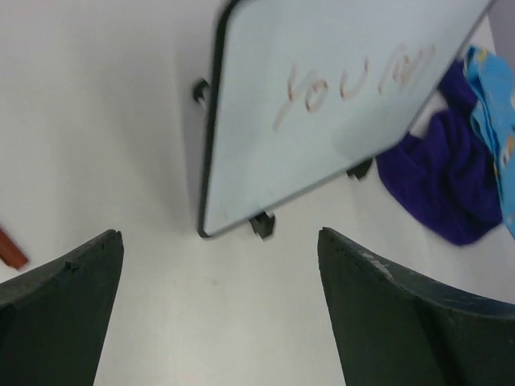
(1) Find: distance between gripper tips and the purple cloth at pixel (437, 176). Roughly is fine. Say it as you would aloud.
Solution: Four hundred thirty-six millimetres
